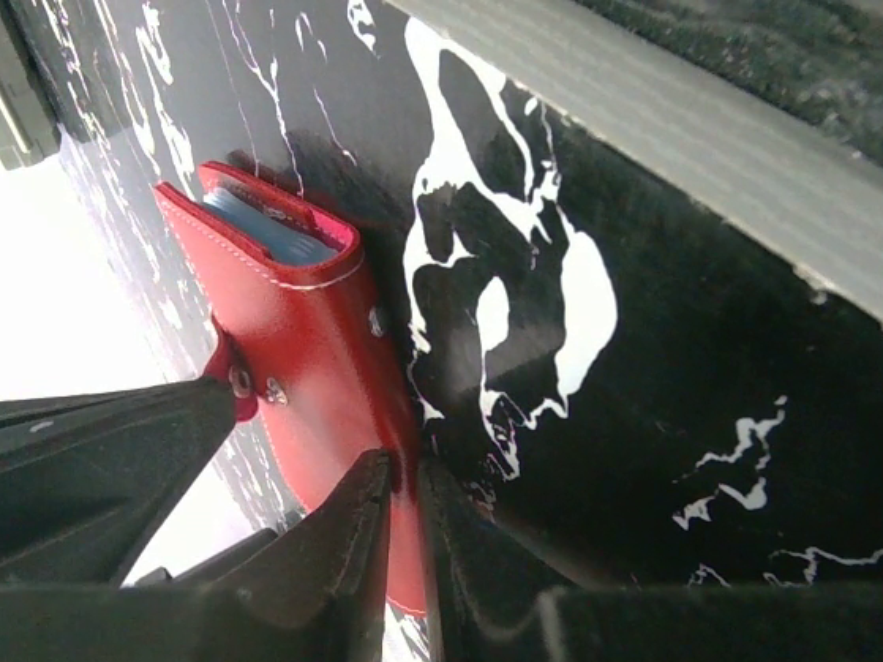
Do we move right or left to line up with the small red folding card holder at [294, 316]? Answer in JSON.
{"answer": "left"}
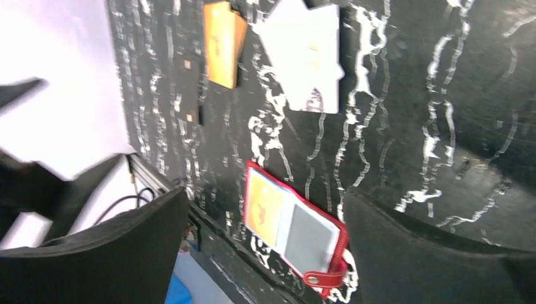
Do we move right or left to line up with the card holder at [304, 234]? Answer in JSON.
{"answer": "right"}
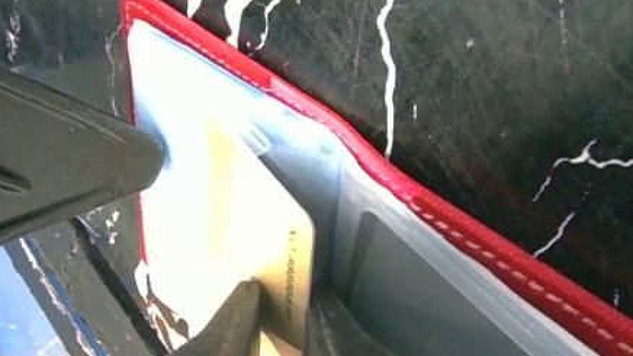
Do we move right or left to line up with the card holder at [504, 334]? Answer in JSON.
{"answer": "right"}
